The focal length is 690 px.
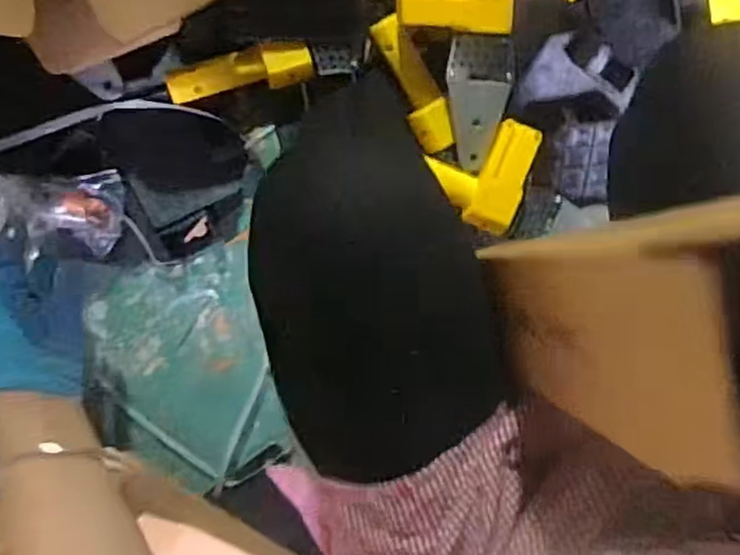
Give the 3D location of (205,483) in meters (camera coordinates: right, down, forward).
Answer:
(-0.178, 0.228, 0.791)

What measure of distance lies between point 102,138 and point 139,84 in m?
0.067

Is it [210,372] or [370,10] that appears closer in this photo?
[370,10]

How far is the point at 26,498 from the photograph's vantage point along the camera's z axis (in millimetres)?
467

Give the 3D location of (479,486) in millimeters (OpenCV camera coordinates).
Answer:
(64, 119, 393)

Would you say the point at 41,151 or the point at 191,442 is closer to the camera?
the point at 41,151

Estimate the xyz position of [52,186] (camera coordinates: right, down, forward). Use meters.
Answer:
(-0.313, -0.092, 0.725)

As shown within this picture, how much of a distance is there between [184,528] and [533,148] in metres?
0.503

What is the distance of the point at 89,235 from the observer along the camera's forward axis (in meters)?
0.741

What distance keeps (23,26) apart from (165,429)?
426 mm

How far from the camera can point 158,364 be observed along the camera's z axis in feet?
2.574

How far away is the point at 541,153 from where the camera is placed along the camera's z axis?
28.27 inches

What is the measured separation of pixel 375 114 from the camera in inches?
29.92

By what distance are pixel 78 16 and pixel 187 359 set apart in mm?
362

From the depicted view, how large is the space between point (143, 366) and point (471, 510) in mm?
496

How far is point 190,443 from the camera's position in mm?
781

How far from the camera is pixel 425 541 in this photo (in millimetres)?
401

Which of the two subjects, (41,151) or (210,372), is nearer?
(41,151)

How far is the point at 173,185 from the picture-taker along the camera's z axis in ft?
2.466

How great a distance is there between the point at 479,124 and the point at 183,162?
31.3cm

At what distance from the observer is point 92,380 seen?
78.1cm
